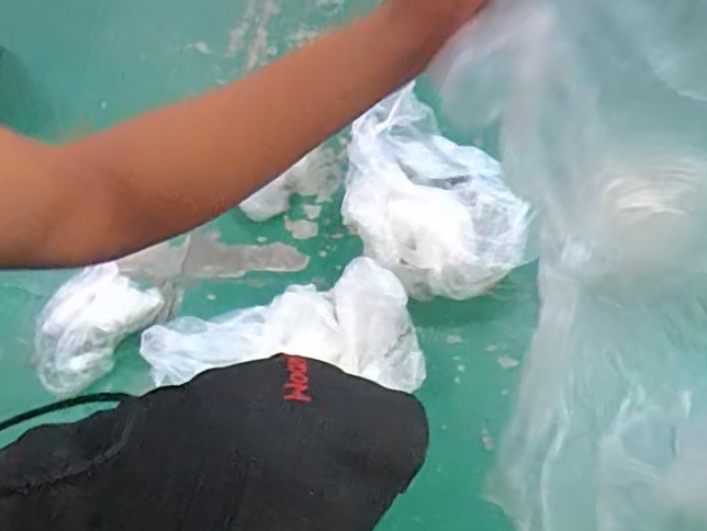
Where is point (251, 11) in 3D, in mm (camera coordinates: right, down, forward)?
(-255, -638, 1550)

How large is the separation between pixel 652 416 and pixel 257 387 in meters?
0.33

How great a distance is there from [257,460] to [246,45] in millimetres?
1438

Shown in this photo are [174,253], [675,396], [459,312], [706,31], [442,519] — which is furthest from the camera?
[174,253]

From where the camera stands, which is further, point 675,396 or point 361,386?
point 675,396

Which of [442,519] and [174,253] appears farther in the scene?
[174,253]

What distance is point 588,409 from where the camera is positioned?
0.52m

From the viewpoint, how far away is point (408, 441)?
1.163ft

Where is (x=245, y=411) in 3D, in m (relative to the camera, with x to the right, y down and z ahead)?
(-0.063, 0.086, 0.362)

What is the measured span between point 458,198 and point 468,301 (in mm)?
173

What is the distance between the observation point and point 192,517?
356mm

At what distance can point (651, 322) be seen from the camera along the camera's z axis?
587 mm

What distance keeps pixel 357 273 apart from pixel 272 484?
18.18 inches

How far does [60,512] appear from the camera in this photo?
328 millimetres

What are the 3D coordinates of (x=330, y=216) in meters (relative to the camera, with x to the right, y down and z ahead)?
(-0.039, -0.084, 1.067)

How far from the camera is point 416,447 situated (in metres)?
0.35

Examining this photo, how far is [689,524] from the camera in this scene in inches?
11.58

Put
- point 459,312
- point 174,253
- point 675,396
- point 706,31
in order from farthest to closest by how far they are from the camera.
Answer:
point 174,253 → point 459,312 → point 675,396 → point 706,31

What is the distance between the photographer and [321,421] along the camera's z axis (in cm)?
36.0

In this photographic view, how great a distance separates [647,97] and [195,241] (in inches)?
30.56

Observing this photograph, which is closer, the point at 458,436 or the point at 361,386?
the point at 361,386

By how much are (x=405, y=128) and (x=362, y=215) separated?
23.8cm

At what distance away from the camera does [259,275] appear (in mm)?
995
